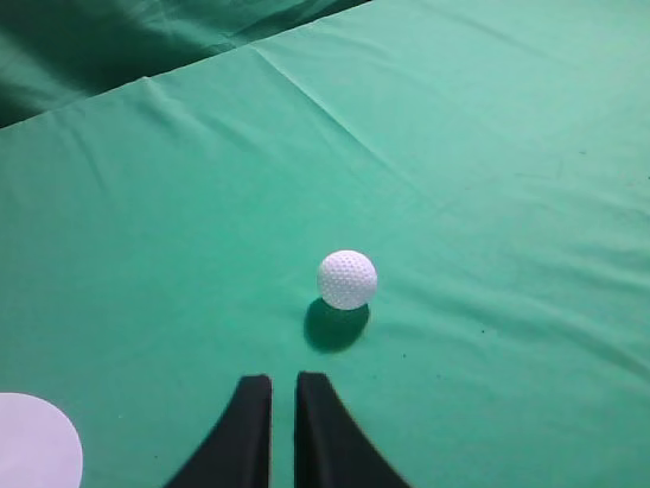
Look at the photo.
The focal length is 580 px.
Prompt: What would you say the width of the white dimpled ball at <348, 278> is in inches? Return JSON.
Response: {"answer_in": 1.5}

Prompt: the depth at the white dimpled ball at <348, 278> in inches? Return JSON.
Response: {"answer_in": 14.5}

